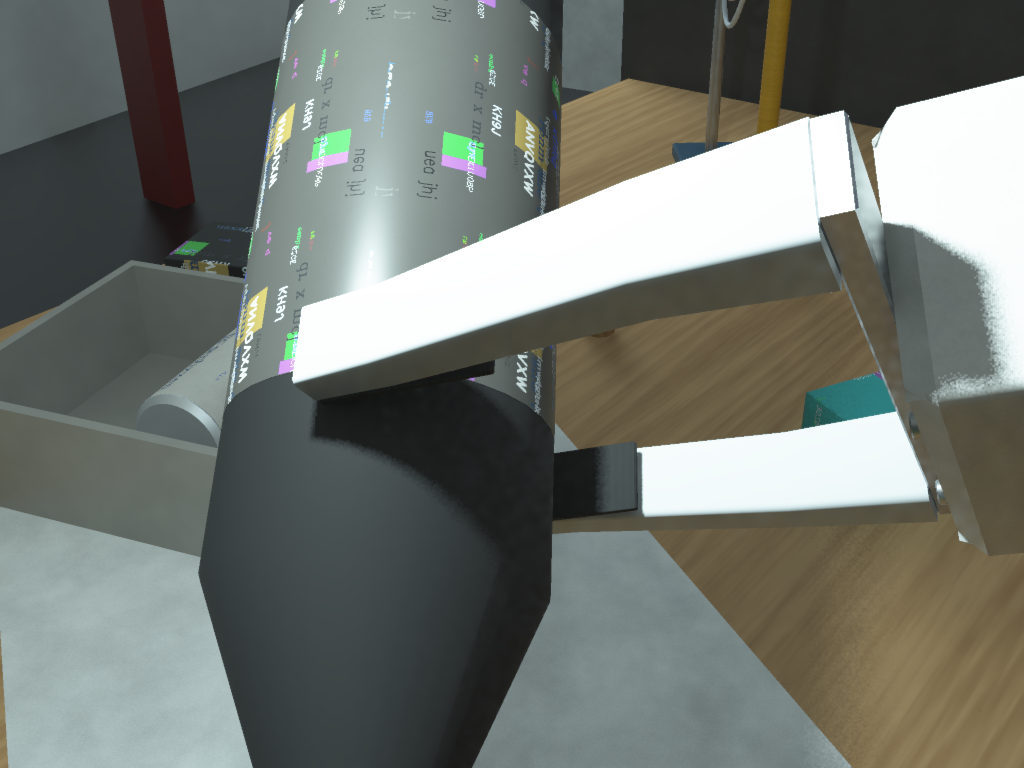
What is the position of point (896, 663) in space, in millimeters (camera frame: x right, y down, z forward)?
(195, 142, 586)

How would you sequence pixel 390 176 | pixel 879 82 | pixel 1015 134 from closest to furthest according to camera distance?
pixel 1015 134 → pixel 390 176 → pixel 879 82

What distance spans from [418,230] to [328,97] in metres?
0.045

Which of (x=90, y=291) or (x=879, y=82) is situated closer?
(x=90, y=291)

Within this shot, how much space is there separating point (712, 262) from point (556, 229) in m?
0.032

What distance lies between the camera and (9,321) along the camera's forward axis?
95.78 inches

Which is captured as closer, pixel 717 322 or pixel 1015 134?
pixel 1015 134

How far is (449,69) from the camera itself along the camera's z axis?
270 mm

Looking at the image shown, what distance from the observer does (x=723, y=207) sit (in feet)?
0.581

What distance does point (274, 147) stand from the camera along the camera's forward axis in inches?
10.94

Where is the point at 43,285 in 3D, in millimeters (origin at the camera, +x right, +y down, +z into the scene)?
(-1048, -220, 2584)

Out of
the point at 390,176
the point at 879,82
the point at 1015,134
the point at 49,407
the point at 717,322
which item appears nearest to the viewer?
the point at 1015,134

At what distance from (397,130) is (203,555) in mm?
102

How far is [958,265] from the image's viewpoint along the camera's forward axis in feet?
0.595

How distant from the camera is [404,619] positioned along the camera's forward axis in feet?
0.716

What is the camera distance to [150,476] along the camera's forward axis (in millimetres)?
647

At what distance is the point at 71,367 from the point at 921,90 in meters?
0.951

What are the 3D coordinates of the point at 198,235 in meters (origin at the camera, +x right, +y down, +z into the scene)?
(-0.244, -0.115, 0.899)

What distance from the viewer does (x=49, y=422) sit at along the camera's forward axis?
0.656 m

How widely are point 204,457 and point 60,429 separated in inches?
3.78

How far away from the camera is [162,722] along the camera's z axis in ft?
1.827

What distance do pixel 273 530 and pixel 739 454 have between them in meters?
0.116

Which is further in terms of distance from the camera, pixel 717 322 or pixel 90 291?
pixel 717 322
